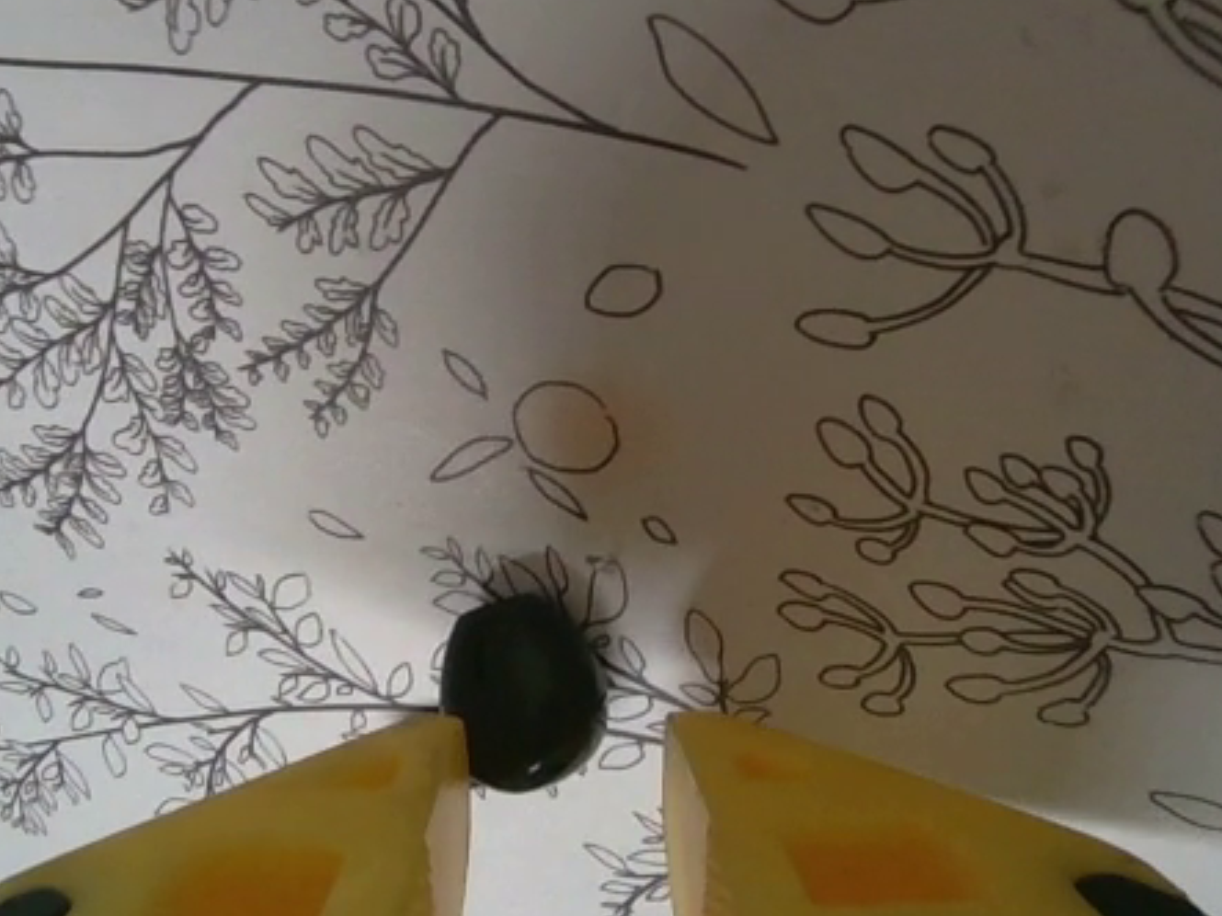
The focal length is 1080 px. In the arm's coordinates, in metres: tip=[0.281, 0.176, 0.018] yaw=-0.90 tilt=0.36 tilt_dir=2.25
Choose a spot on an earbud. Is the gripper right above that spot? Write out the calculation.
Earbud: at (525, 691)
Where the gripper would land: (583, 730)
Error right in the picture: about -0.005 m
Error up in the picture: about 0.003 m
Picture right, in the arm's axes = (cos(yaw), sin(yaw)) = (cos(-0.90), sin(-0.90)) = (0.622, -0.783)
Picture up, in the arm's axes = (-sin(yaw), cos(yaw)) = (0.783, 0.622)
Move = error right * picture right + error up * picture up = -0.005 * (0.622, -0.783) + 0.003 * (0.783, 0.622) = (-0.001, 0.006) m
Target = tip + move = (0.281, 0.176) + (-0.001, 0.006) = (0.280, 0.182) m
Length of the move = sqrt((-0.001)^2 + 0.006^2) = 0.006 m
Lined up (within 0.02 m)? 0.006 < 0.02, so yes
